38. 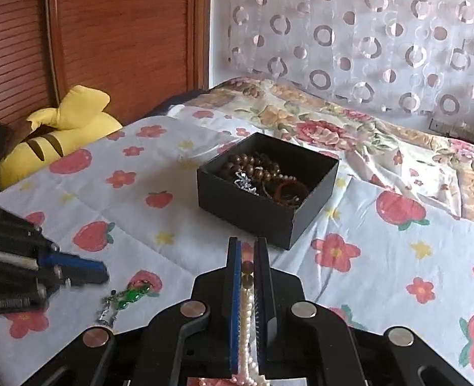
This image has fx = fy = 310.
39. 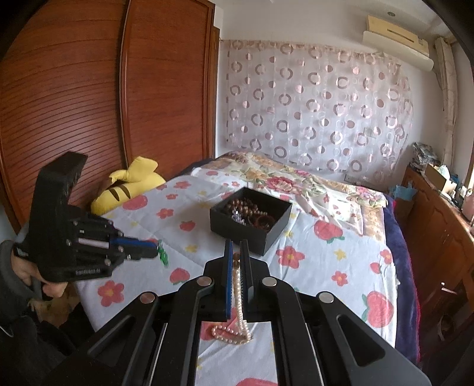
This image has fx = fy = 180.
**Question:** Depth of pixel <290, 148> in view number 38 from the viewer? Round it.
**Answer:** approx. 40 centimetres

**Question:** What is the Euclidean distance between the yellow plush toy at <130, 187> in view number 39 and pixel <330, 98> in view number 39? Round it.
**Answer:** approx. 198 centimetres

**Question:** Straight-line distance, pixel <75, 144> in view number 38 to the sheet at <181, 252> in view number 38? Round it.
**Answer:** approx. 56 centimetres

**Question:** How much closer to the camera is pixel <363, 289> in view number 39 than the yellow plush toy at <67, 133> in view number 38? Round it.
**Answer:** 47 centimetres

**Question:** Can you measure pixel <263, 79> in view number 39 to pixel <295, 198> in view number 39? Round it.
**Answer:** approx. 158 centimetres

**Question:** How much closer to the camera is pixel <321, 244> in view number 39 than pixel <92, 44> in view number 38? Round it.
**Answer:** 52 centimetres

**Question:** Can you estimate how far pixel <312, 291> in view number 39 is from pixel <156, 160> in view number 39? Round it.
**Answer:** approx. 107 centimetres

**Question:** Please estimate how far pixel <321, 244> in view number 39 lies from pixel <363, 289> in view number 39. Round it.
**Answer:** approx. 14 centimetres

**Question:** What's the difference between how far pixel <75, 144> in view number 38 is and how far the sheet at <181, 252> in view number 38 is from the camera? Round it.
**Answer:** approx. 39 centimetres

